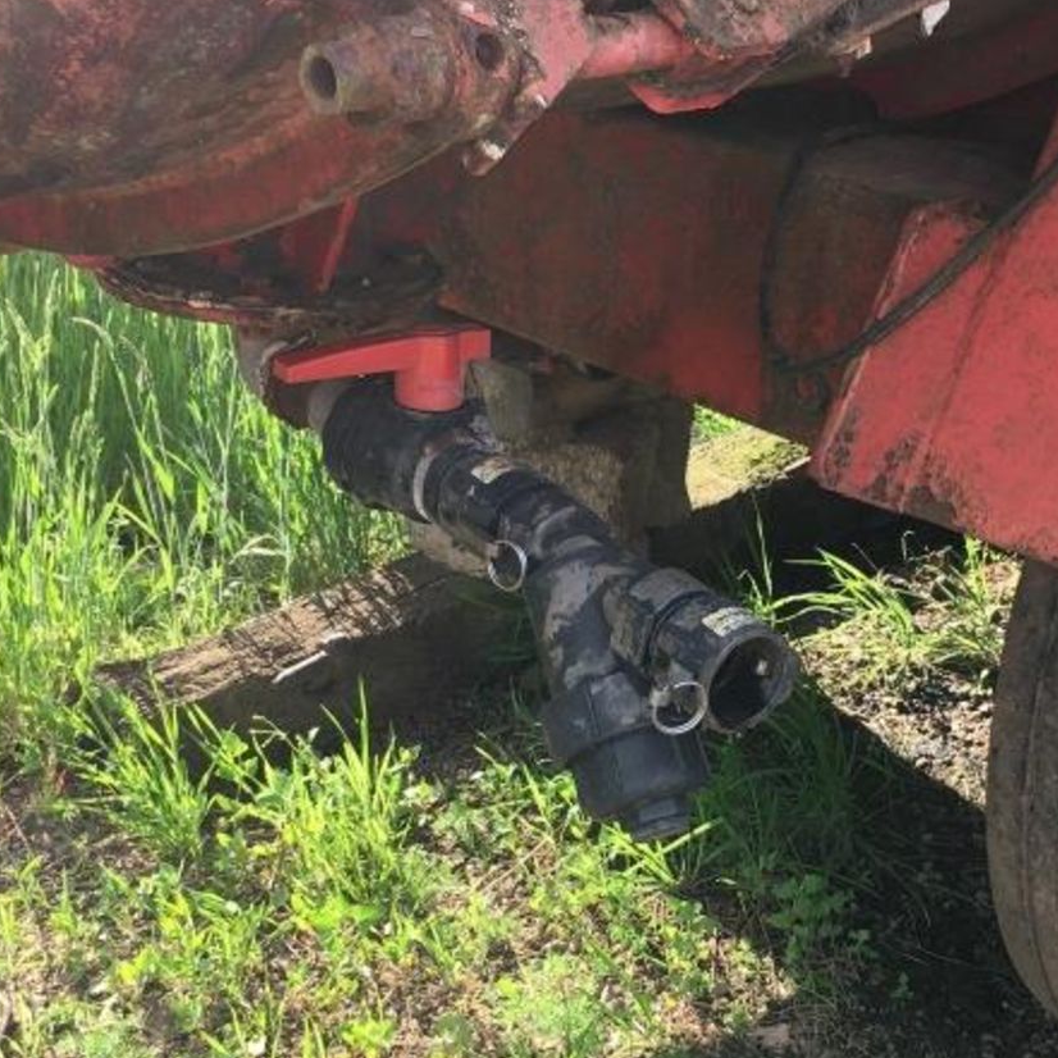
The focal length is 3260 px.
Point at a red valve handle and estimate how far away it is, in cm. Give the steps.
Pixel: (395, 359)
Opposite edges: (269, 364), (488, 354)
Span in pixels = sqrt((488 - 269)**2 + (364 - 354)**2) = 219 px
Actual span ~ 18.6 cm
Distance from the camera = focal length * actual span / span in pixels = 3260 * 18.6 / 219 = 276.9 cm
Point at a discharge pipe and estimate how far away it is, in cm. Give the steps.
Pixel: (577, 605)
Opposite edges: (355, 383), (710, 773)
Span in pixels = sqrt((710 - 355)**2 + (773 - 383)**2) = 527 px
Actual span ~ 41.6 cm
Distance from the camera = focal length * actual span / span in pixels = 3260 * 41.6 / 527 = 257.3 cm
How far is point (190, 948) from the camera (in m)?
3.008
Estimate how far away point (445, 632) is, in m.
3.489
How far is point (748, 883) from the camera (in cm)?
318.2
